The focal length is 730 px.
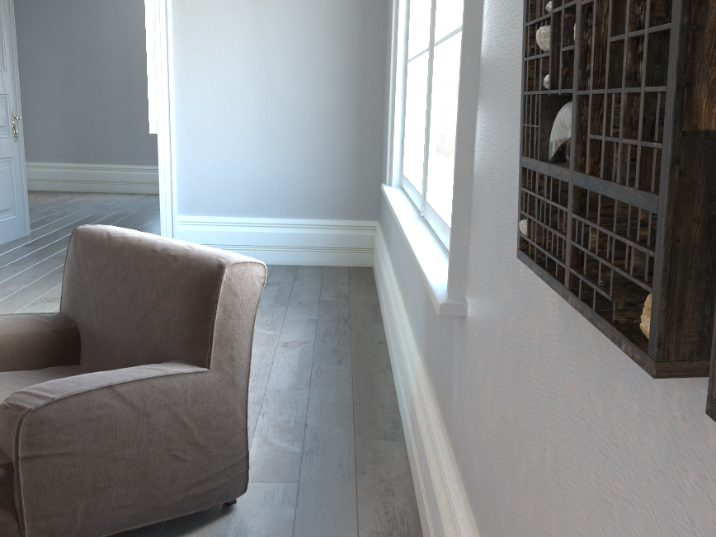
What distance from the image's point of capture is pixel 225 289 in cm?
204

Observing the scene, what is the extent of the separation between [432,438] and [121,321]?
1002 mm

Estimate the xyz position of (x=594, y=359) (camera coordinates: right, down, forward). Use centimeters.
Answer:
(28, 11, 87)

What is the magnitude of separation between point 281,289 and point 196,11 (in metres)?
2.10

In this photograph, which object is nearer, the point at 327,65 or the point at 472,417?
the point at 472,417

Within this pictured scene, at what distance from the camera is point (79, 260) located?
241 cm

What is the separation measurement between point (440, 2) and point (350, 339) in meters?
1.83

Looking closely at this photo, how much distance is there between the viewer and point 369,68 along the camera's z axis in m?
5.38

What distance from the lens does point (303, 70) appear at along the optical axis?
5.37m

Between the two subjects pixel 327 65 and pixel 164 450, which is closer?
pixel 164 450

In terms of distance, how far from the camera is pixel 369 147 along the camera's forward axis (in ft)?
18.1

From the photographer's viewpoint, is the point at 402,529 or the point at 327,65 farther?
the point at 327,65

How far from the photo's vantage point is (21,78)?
922 cm

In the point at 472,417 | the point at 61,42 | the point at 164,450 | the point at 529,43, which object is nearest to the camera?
the point at 529,43

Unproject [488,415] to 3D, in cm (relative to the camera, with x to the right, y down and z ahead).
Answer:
(26, 30, 146)

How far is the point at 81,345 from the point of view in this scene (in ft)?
7.96

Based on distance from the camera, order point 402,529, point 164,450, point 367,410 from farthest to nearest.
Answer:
point 367,410 → point 402,529 → point 164,450

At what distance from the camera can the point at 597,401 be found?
2.80 ft

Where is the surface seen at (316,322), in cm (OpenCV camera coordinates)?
(-24, 31, 420)

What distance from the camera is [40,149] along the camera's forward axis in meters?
9.42

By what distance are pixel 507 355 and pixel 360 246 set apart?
4.34 metres

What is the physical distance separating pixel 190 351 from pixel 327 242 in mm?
3583

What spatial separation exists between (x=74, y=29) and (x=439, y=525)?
8920 mm
